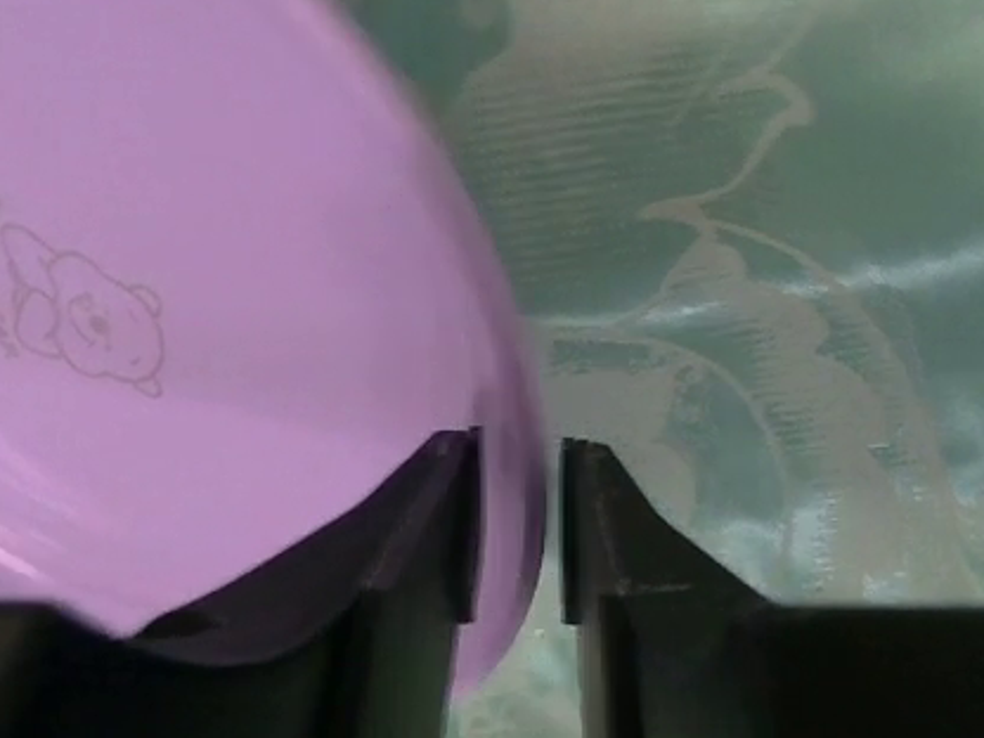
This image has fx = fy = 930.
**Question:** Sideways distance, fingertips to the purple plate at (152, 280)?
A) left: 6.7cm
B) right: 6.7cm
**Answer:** A) left: 6.7cm

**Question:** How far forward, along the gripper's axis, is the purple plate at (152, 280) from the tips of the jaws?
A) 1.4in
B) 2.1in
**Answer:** A) 1.4in

